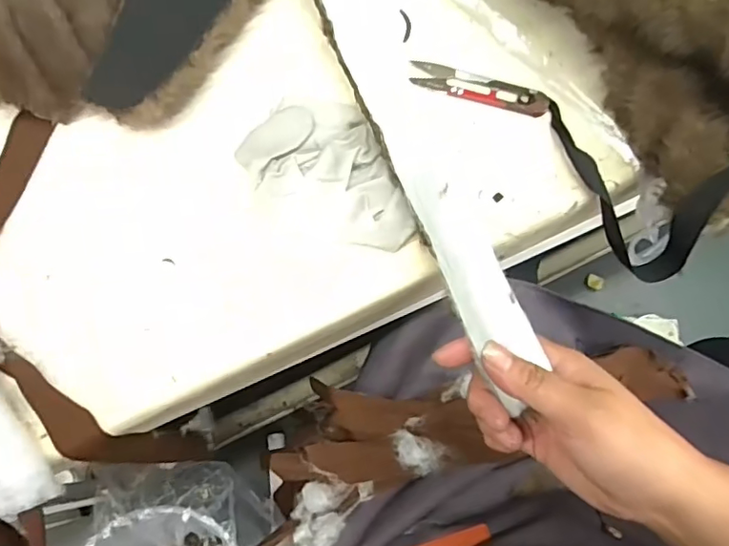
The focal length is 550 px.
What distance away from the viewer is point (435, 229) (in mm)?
331

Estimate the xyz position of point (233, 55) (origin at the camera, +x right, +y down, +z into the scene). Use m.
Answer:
(-0.095, -0.157, 0.396)

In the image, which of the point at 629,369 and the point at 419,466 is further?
the point at 629,369

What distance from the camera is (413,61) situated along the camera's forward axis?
393 millimetres

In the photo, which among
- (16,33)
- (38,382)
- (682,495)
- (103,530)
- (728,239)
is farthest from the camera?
(728,239)

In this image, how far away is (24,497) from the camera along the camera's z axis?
302mm

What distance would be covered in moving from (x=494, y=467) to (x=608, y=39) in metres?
0.299

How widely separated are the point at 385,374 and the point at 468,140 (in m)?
0.196

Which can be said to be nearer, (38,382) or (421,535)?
(38,382)

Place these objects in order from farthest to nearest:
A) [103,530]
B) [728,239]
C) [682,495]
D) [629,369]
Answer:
[728,239] → [103,530] → [629,369] → [682,495]

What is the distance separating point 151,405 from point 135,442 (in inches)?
2.55

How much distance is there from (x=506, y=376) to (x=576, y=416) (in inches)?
1.49

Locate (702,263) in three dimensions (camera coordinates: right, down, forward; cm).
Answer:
(68.7, -1.8, 111.6)

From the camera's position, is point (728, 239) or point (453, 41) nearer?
point (453, 41)

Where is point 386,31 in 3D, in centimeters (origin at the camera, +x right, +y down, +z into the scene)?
(1.6, -17.6, 40.2)

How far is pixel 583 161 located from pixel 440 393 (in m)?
0.192

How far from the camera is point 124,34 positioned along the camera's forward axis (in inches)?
15.61

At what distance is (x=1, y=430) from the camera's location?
1.025 feet

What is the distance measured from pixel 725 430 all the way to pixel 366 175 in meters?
0.457

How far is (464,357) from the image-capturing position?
31.5 centimetres

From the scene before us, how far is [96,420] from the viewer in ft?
1.079

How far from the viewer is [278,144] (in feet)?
1.216

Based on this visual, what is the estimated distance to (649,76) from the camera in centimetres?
33.6
